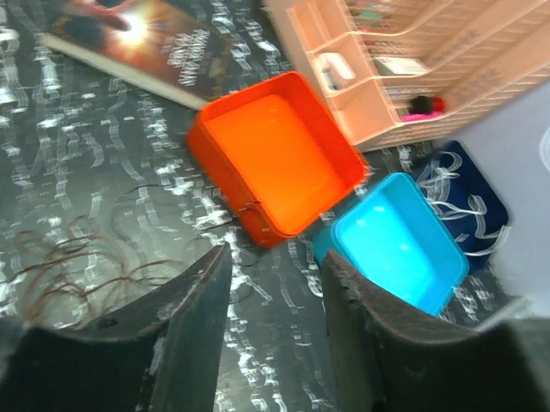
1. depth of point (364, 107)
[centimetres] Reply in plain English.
Point (364, 107) appears at a camera distance of 58.0 cm.
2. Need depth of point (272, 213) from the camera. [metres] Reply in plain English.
Point (272, 213) lies at roughly 0.488 m from the camera.
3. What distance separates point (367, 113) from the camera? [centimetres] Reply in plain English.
From where the picture was taken, point (367, 113) is about 57.9 cm away.
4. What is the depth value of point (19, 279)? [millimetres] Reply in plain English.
Point (19, 279) is at a depth of 337 mm.
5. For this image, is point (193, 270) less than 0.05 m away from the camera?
no
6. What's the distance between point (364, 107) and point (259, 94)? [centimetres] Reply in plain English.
The straight-line distance between point (364, 107) and point (259, 94) is 17.3 cm.
